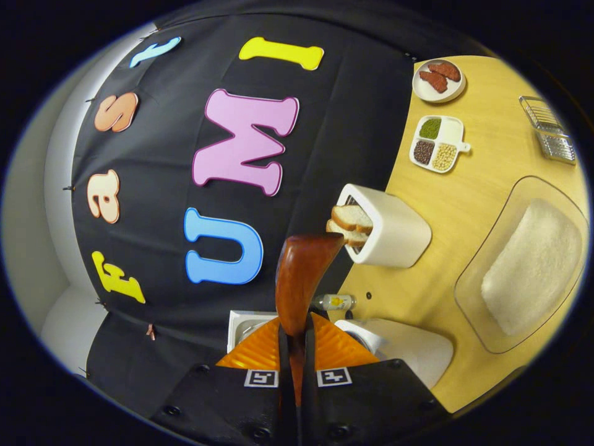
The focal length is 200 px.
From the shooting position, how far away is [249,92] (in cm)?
49.1

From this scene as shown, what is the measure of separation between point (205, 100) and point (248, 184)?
1.223ft

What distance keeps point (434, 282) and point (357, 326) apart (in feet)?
0.664

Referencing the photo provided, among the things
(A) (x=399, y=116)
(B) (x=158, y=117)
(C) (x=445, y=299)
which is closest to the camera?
(C) (x=445, y=299)

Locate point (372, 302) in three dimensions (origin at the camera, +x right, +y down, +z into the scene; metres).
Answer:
(0.243, 0.286, 0.553)

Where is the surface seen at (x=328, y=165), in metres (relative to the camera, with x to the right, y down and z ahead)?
(0.104, -0.215, 0.617)

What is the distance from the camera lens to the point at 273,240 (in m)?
0.691

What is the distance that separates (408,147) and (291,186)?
1.309ft

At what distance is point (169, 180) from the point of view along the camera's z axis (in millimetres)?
560

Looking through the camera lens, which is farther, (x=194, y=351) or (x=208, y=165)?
(x=194, y=351)

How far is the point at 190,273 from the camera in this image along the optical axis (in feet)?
2.210

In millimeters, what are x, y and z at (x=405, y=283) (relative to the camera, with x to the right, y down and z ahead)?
(283, 176, 437)

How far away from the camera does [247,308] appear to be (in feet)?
2.407

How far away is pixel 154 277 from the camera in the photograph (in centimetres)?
64.1

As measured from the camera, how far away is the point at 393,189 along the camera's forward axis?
556 millimetres

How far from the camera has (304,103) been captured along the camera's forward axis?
528 mm

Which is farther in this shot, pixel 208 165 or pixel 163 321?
pixel 163 321

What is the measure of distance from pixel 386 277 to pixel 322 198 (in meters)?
0.354

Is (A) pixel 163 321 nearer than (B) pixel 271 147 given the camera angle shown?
No

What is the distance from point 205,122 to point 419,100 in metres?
0.670

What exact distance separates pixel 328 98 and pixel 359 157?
0.837 feet

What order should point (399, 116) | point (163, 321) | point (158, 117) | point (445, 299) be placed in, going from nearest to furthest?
1. point (445, 299)
2. point (158, 117)
3. point (399, 116)
4. point (163, 321)

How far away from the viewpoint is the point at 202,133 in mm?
522
